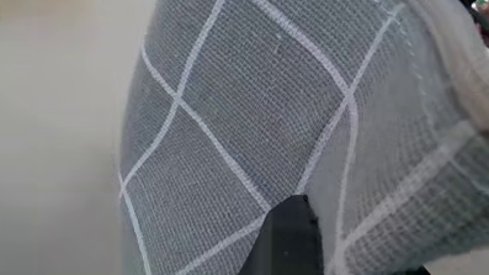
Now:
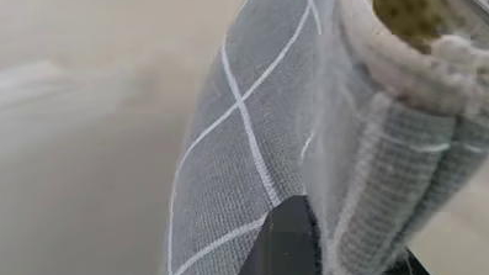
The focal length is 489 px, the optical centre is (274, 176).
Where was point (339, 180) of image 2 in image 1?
moved
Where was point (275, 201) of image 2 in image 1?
moved
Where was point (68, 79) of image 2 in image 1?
out of view
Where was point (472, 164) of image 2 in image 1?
on the gripper
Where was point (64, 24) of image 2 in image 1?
out of view
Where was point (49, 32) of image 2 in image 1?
out of view
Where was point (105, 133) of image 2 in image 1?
out of view
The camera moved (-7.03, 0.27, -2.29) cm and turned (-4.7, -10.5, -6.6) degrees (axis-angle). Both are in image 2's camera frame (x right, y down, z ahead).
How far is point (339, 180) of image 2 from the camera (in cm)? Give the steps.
Same point in image 1: it moved, so can't triangulate
Depth ≈ 6.2 cm
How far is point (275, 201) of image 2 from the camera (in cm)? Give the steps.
Same point in image 1: it moved, so can't triangulate
Depth ≈ 10.5 cm
